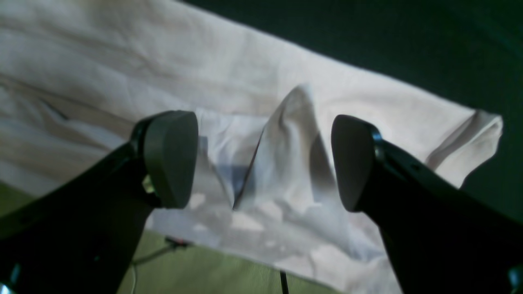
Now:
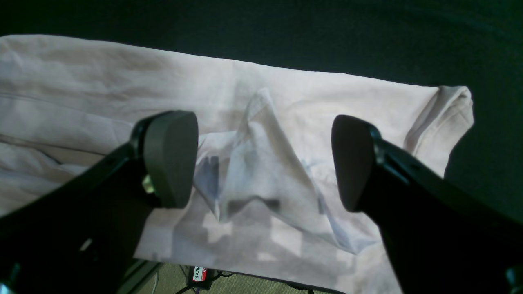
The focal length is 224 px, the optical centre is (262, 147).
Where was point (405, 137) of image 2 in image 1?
[430, 154]
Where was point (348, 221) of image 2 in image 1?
[361, 229]
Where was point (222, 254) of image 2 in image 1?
[227, 237]
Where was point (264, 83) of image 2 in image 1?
[305, 72]
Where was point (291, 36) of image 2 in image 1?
[340, 23]
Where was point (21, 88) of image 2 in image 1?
[23, 22]
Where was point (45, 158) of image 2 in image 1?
[48, 109]
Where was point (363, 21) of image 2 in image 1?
[418, 22]
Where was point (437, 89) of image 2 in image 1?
[474, 112]
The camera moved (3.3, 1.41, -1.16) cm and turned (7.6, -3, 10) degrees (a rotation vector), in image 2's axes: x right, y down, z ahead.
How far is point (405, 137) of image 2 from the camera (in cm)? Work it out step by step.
Match in image 1: (430, 154)
Lens distortion: small
Corrected for the turn = (430, 154) rotated by (-7.6, 3, -10) degrees = (451, 153)
Disparity in x = 451 - 405 = 46 px
Pixels from centre = 451 - 262 = 189 px
Depth = (focal length * move right - pixels from centre * move ahead) / disparity = (224 * 3.3 - 189 * (-1.16)) / 46 = (739.2 - (-219.24)) / 46 = 958.44 / 46 = 20.8 cm
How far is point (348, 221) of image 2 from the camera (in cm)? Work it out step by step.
Match in image 1: (361, 229)
Lens distortion: small
Corrected for the turn = (361, 229) rotated by (-7.6, 3, -10) degrees = (398, 246)
Disparity in x = 398 - 348 = 50 px
Pixels from centre = 398 - 262 = 136 px
Depth = (focal length * move right - pixels from centre * move ahead) / disparity = (224 * 3.3 - 136 * (-1.16)) / 50 = (739.2 - (-157.76)) / 50 = 896.96 / 50 = 17.9 cm
